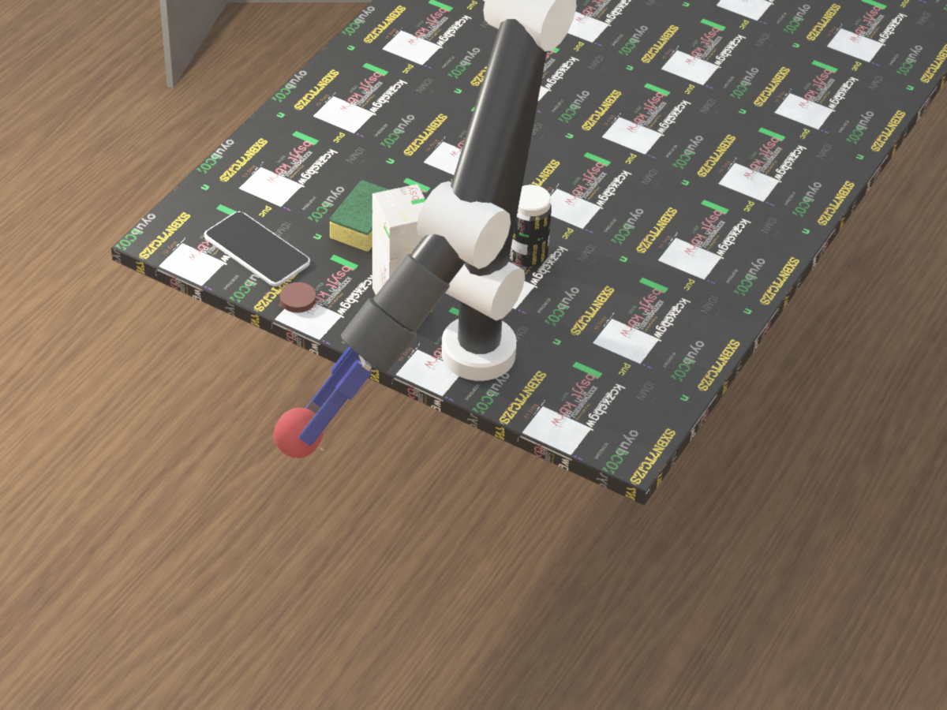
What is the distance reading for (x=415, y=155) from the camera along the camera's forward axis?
135.83 inches

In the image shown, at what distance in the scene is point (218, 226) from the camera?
3307 mm

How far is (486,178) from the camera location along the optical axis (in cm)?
273.5

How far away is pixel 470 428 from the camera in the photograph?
393.8cm

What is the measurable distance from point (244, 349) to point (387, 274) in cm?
98.5

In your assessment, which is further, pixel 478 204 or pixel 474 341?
pixel 474 341

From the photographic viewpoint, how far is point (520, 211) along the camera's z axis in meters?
3.204

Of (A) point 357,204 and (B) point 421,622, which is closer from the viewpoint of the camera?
(A) point 357,204

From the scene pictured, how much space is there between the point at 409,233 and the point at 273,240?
301 millimetres

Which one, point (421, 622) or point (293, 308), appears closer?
point (293, 308)

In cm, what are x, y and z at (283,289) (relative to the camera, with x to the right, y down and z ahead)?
(-27.9, -9.7, 321.1)

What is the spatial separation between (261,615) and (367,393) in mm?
536

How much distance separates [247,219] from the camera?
10.890 feet

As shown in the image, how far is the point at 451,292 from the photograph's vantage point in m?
3.033

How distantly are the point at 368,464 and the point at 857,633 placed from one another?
0.900 metres

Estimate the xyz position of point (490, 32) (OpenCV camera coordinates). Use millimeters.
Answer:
(29, -543, 3676)

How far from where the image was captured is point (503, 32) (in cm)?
275.4
